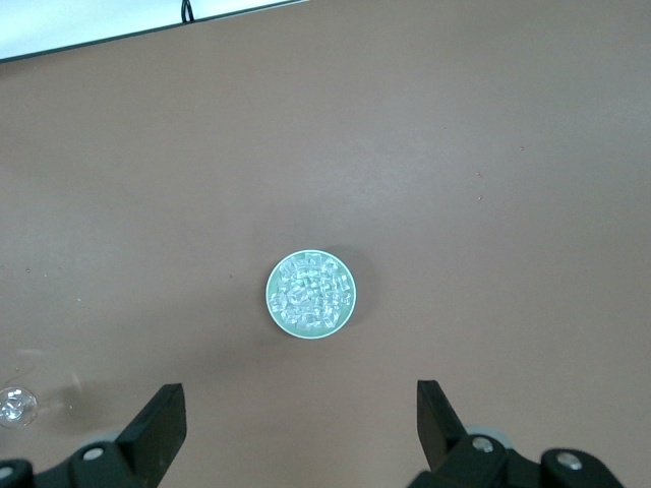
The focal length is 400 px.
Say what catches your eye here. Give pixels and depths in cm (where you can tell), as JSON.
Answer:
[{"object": "glass", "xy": [13, 404]}, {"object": "bowl", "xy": [274, 304], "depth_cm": 60.0}]

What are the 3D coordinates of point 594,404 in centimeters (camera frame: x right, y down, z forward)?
(44.8, 26.6, 65.4)

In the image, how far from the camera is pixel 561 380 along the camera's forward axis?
652mm

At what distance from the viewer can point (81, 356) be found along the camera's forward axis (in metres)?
0.644

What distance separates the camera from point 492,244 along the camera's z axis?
0.641 m

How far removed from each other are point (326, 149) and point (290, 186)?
8.2cm

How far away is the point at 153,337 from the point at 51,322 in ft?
0.555

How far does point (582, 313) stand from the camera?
25.47 inches

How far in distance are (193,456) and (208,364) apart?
0.528ft

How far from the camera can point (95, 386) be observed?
646 millimetres

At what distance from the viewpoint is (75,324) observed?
0.641 meters

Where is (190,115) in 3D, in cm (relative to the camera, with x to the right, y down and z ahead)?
(-22.0, -20.9, 62.8)

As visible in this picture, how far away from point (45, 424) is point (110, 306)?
0.229 metres

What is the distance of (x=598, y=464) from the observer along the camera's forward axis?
0.314 feet

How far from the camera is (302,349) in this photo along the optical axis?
2.119 feet
